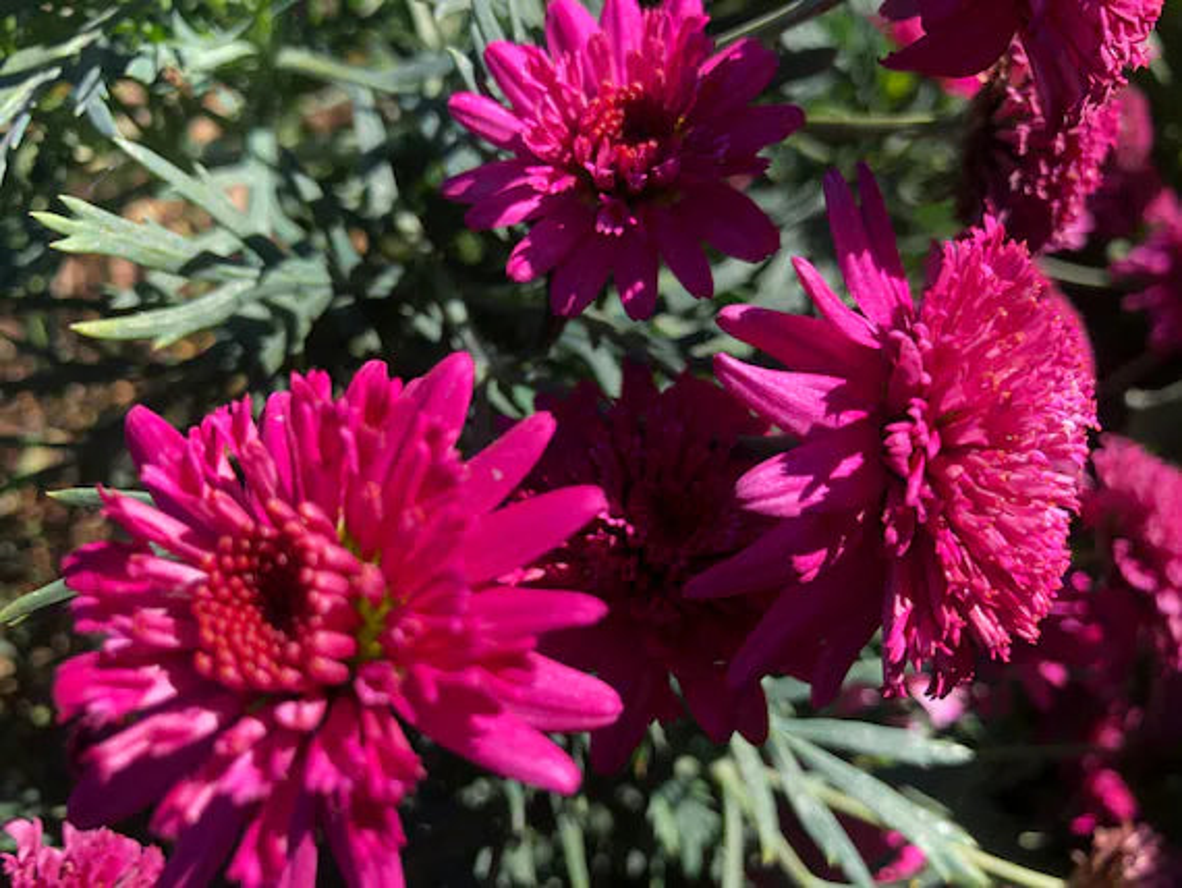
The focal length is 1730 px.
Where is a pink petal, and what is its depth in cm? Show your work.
Position in the image: (490, 735)
Edge pixels: (407, 689), (577, 785)
Span in the image = √((577 - 407)² + (785 - 689)²) = 195 px
Physical span ≈ 1.9 cm
Depth = focal length × physical span / span in the image = 1730 × 1.9 / 195 = 16.9 cm
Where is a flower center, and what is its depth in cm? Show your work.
Position in the image: (266, 613)
Edge pixels: (262, 689), (270, 528)
Span in the image = √((270 - 262)² + (689 - 528)²) = 161 px
Physical span ≈ 1.6 cm
Depth = focal length × physical span / span in the image = 1730 × 1.6 / 161 = 17.2 cm
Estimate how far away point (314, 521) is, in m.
0.171
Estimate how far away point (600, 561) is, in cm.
19.4
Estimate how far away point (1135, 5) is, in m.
0.194
